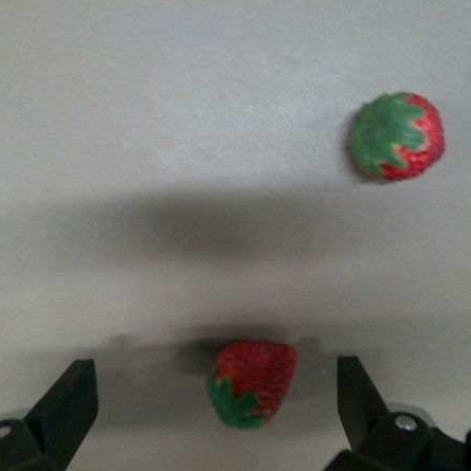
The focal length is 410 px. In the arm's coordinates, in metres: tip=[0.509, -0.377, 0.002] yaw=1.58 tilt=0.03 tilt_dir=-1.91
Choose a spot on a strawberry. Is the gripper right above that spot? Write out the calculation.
Strawberry: at (253, 379)
Spot straight below the gripper: (218, 367)
Gap right in the image ≈ 0.014 m
Gap up in the image ≈ 0.002 m
Image right, in the arm's axes = (cos(yaw), sin(yaw)) = (cos(1.58), sin(1.58)) = (-0.009, 1.000)
Image up, in the arm's axes = (-sin(yaw), cos(yaw)) = (-1.000, -0.009)
Move = gap right · image right + gap up · image up = 0.014 · (-0.009, 1.000) + 0.002 · (-1.000, -0.009) = (-0.002, 0.014) m
Target = tip + move = (0.509, -0.377) + (-0.002, 0.014) = (0.507, -0.363) m
Length of the move = √((-0.002)² + 0.014²) = 0.014 m
Lined up (within 0.02 m)? 0.014 < 0.02, so yes
